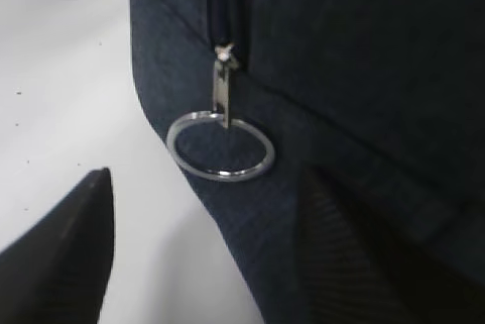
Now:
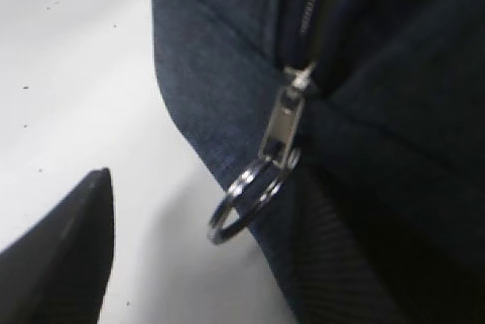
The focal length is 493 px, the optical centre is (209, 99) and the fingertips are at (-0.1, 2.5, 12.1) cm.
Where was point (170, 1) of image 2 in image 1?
[142, 3]
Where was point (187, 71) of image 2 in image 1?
[152, 65]
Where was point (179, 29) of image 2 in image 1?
[147, 27]
